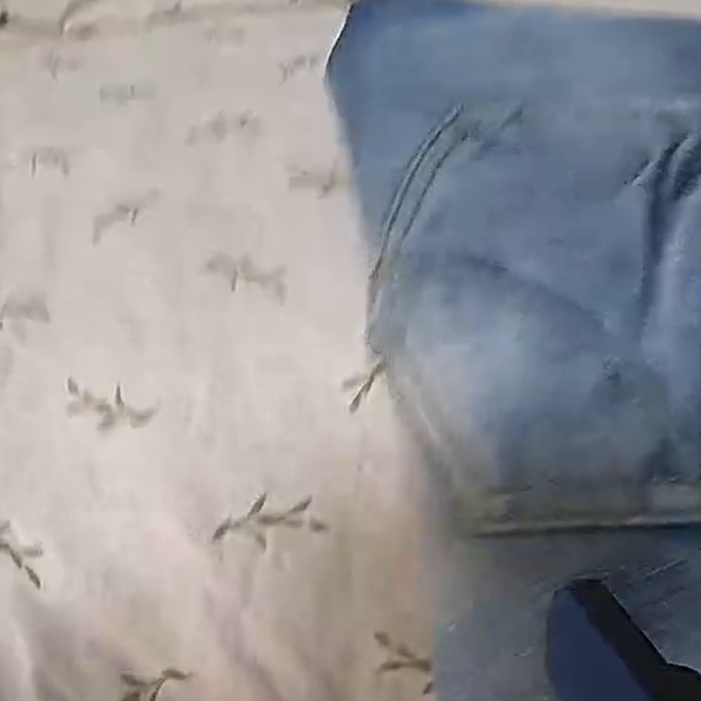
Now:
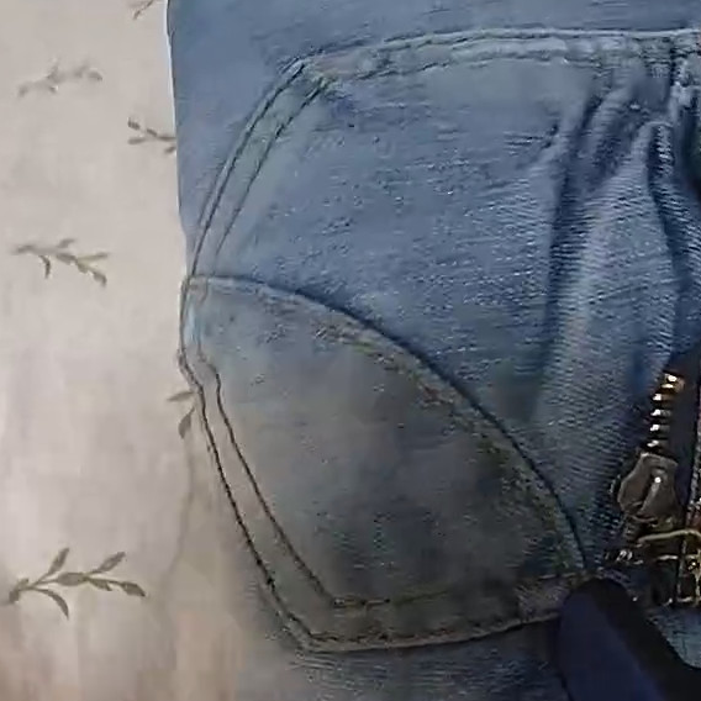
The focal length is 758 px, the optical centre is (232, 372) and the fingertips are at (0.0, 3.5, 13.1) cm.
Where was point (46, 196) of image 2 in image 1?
[223, 223]
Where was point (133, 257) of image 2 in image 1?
[305, 272]
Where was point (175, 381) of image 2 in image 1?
[351, 365]
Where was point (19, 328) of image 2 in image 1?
[211, 326]
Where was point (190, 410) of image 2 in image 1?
[363, 388]
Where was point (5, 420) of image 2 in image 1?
[206, 397]
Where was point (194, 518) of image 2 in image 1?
[366, 472]
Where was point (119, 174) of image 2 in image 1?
[285, 207]
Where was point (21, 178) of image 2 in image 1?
[199, 208]
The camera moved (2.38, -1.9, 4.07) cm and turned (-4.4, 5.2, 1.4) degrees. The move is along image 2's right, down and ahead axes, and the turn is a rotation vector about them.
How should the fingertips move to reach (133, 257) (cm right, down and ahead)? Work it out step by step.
Match in image 1: (305, 272)
Lens distortion: small
Without the rotation = (305, 272) rotated by (4.4, -5.2, -1.4) degrees = (233, 212)
Disparity in x = 233 - 133 = 100 px
Pixels from centre = 233 - 232 = 1 px
Depth = (focal length * move right - pixels from centre * move ahead) / disparity = (758 * 2.38 - 1 * 4.07) / 100 = (1804.04 - 4.07) / 100 = 1799.97 / 100 = 18.0 cm
Right of the camera = (x - centre x) * depth / focal length = (133 - 232) * 18.0 / 758 = -2.4 cm
Down from the camera = (y - centre y) * depth / focal length = (257 - 372) * 18.0 / 758 = -2.7 cm
From the fingertips = (right, down, depth) - fingertips = (-2.4, -2.7, 18.0) - (0.0, 3.5, 13.1) = (-2.4, -6.2, 4.9) cm
Would closing now pinch that exact spot? no
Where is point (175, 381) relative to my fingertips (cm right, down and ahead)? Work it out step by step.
Match in image 1: (351, 365)
Lens distortion: small
Without the rotation = (351, 365) rotated by (4.4, -5.2, -1.4) degrees = (281, 305)
Disparity in x = 281 - 175 = 106 px
Pixels from centre = 281 - 232 = 49 px
Depth = (focal length * move right - pixels from centre * move ahead) / disparity = (758 * 2.38 - 49 * 4.07) / 106 = (1804.04 - 199.43) / 106 = 1604.61 / 106 = 15.1 cm
Right of the camera = (x - centre x) * depth / focal length = (175 - 232) * 15.1 / 758 = -1.1 cm
Down from the camera = (y - centre y) * depth / focal length = (381 - 372) * 15.1 / 758 = 0.2 cm
From the fingertips = (right, down, depth) - fingertips = (-1.1, 0.2, 15.1) - (0.0, 3.5, 13.1) = (-1.1, -3.3, 2.0) cm
Would closing now pinch that exact spot? no
